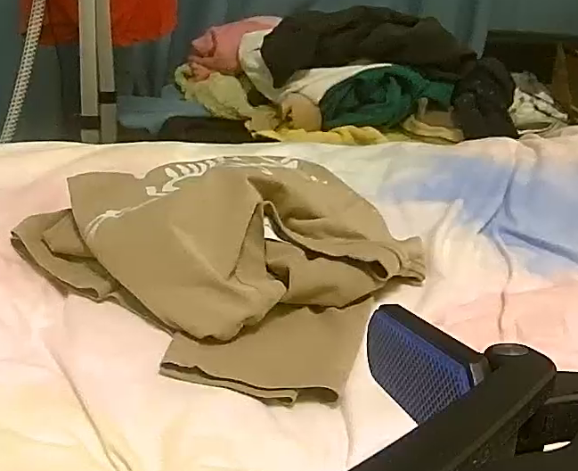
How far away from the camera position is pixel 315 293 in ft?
1.56

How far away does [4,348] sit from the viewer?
408mm

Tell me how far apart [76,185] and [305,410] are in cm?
28.2

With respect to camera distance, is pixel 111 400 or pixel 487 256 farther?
pixel 487 256

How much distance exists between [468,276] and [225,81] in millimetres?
1050

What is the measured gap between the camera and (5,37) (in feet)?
5.09

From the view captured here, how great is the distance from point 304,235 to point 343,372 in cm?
13.7

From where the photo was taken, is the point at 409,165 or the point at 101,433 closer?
the point at 101,433

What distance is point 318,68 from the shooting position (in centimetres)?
136.1

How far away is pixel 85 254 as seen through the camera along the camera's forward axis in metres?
0.50

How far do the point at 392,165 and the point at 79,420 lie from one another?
0.45 meters

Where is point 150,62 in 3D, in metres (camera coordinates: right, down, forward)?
(-0.347, -0.438, 1.616)

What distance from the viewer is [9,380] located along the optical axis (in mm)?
384

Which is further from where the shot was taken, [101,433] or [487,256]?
[487,256]

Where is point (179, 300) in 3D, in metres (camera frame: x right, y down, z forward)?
(-0.075, 0.045, 0.454)

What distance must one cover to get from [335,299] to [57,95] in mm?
1217

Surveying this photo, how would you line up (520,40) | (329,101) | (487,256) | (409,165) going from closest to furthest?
(487,256) → (409,165) → (329,101) → (520,40)

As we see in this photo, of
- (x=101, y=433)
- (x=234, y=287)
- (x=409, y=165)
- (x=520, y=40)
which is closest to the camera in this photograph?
(x=101, y=433)

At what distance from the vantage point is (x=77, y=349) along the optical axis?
420 mm

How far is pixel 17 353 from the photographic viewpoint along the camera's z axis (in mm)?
407

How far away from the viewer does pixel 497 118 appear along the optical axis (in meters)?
1.41

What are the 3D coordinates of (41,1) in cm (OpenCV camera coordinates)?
(-45.9, -43.9, 112.6)

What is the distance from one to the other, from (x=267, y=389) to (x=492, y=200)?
36.5 centimetres
